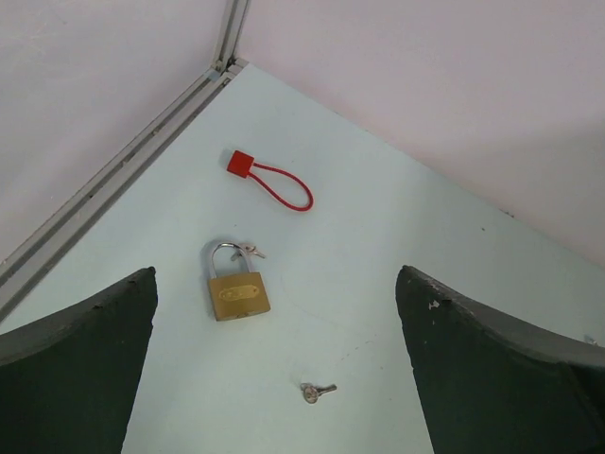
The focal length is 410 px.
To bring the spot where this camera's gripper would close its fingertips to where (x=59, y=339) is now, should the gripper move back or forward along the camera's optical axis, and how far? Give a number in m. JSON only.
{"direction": "back", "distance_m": 0.068}

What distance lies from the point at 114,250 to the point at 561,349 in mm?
470

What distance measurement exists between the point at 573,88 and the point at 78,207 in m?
0.718

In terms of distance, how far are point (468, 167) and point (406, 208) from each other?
0.169m

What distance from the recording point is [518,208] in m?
0.790

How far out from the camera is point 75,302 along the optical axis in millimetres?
418

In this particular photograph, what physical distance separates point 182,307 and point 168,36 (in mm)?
362

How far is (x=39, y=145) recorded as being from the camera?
404 mm

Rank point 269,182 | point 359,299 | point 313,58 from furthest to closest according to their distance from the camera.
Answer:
point 313,58 → point 269,182 → point 359,299

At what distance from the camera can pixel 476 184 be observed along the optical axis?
30.81 inches

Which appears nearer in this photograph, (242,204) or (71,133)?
(71,133)

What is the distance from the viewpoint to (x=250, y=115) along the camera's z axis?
0.673 m

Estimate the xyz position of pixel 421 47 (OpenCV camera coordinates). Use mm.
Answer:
(185, -281, 647)

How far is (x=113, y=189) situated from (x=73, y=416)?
0.479 meters

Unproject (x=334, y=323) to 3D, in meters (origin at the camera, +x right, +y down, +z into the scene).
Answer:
(0.040, 0.124, 0.523)

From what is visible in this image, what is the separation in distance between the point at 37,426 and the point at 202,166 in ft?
1.731

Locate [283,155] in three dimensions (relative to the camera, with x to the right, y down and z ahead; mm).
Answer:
(-32, -114, 653)

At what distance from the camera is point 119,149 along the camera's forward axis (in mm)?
582

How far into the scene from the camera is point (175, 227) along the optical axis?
509mm

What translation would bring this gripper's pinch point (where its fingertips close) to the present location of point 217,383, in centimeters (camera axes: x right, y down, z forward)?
(-8.1, 14.9, 28.2)

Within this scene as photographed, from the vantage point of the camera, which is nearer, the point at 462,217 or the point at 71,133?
the point at 71,133

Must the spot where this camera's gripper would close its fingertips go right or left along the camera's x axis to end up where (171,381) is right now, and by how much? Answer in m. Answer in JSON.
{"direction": "left", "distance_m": 0.126}

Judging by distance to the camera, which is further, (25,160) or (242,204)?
(242,204)

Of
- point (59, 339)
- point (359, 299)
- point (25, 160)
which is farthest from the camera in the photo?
point (359, 299)

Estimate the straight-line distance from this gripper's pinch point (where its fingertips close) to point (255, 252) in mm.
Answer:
390

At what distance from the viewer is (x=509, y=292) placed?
678 mm

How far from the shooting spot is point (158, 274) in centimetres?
46.9
